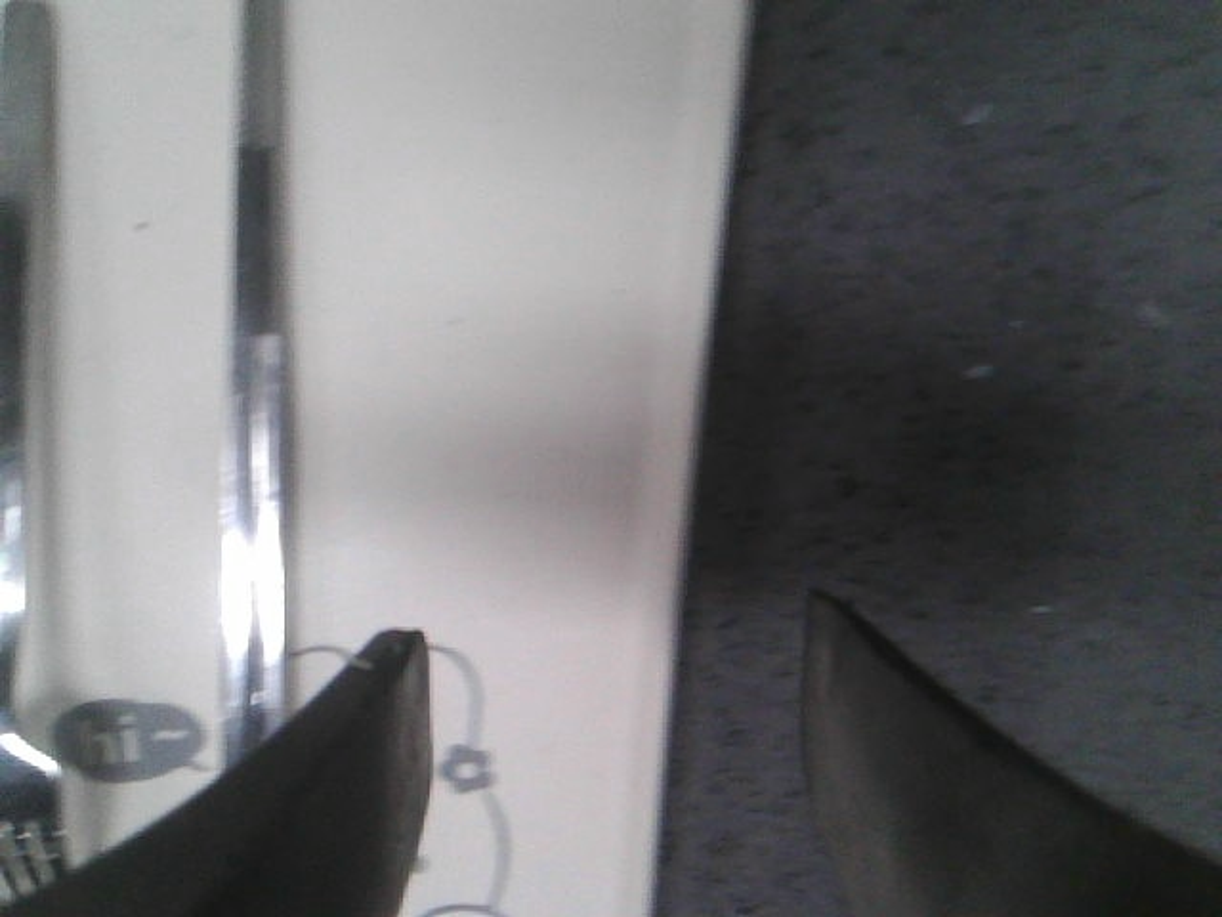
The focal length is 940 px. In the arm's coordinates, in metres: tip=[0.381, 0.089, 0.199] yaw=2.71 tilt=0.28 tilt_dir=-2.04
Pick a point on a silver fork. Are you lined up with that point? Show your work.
Silver fork: at (31, 826)
Going straight down, the gripper lands at: (621, 558)
Offset right in the image ~ -0.120 m
Offset up in the image ~ -0.048 m
Image right, in the arm's axes = (cos(yaw), sin(yaw)) = (cos(2.71), sin(2.71)) = (-0.908, 0.418)
Image up, in the arm's axes = (-sin(yaw), cos(yaw)) = (-0.418, -0.908)
Move = offset right * image right + offset up * image up = -0.120 * (-0.908, 0.418) + (-0.048) * (-0.418, -0.908) = (0.129, -0.007) m
Goal = tip + move = (0.381, 0.089) + (0.129, -0.007) = (0.510, 0.082) m
Distance to move = sqrt(0.129**2 + (-0.007)**2) = 0.129 m
Lined up (within 0.02 m)? 0.129 >= 0.02, so no
